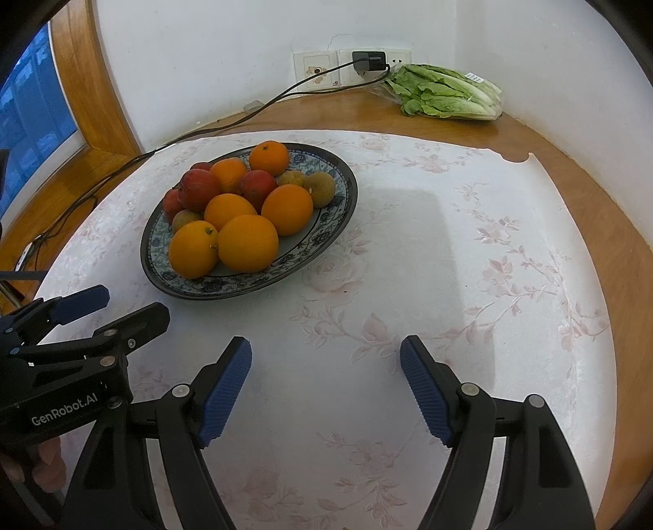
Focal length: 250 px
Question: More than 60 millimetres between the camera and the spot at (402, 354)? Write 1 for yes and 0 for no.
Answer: 1

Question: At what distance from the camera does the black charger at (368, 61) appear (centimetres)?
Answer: Around 33.1 centimetres.

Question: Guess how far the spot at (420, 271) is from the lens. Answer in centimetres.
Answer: About 14.7 centimetres from the camera.

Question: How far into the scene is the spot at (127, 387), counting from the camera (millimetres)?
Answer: 68 millimetres, roughly.

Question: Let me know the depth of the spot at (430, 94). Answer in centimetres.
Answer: I'd estimate 29.7 centimetres.

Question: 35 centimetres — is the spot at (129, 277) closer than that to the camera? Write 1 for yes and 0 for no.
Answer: 1

